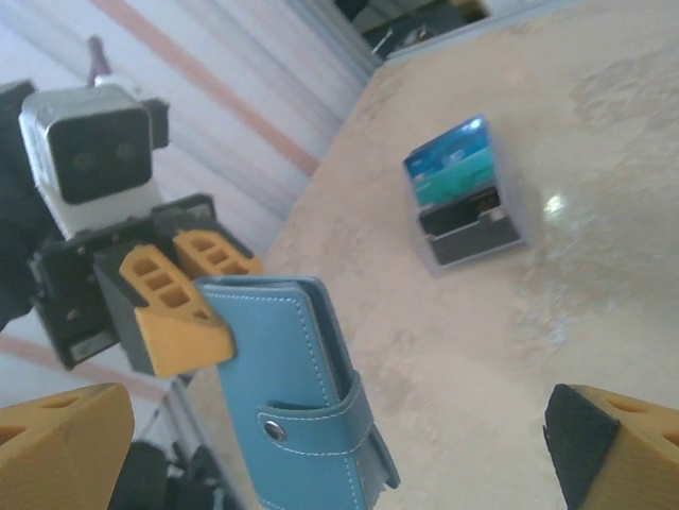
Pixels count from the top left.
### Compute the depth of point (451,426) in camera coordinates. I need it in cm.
34.6 centimetres.

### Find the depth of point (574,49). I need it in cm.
46.3 centimetres.

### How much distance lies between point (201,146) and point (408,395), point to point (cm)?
56.4 centimetres.

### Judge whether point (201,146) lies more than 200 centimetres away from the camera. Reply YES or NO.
NO.

